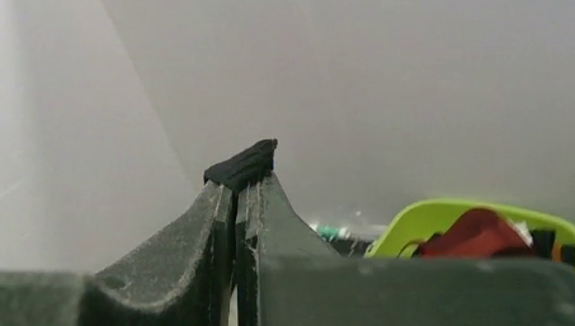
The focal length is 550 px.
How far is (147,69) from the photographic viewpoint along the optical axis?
1006 mm

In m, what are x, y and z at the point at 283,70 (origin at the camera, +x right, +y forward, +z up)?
(-0.007, 0.870, 0.148)

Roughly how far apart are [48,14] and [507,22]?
681mm

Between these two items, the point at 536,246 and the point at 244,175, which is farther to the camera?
the point at 536,246

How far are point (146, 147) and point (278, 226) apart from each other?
3.237 feet

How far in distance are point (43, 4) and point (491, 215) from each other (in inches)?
28.83

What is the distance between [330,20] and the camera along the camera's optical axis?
778 mm

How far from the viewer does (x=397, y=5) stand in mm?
720

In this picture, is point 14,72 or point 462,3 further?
point 14,72

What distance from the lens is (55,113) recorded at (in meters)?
0.88

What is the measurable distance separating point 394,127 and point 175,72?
0.40 meters

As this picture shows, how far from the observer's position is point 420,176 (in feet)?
2.90

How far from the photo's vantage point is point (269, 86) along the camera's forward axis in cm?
90.7

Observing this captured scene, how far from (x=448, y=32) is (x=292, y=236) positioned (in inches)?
26.64

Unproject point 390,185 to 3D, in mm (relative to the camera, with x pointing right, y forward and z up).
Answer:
(169, 922, -36)

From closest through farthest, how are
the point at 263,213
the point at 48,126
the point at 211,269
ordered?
the point at 211,269 < the point at 263,213 < the point at 48,126

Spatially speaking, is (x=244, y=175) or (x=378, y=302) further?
(x=244, y=175)

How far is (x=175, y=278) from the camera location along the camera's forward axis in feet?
0.25

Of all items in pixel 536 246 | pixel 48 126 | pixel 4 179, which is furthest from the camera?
pixel 48 126

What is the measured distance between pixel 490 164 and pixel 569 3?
0.860ft

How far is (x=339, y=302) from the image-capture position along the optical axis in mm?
33

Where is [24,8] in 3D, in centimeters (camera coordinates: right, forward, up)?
(-40.7, 81.8, 23.9)

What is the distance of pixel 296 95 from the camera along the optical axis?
892 millimetres
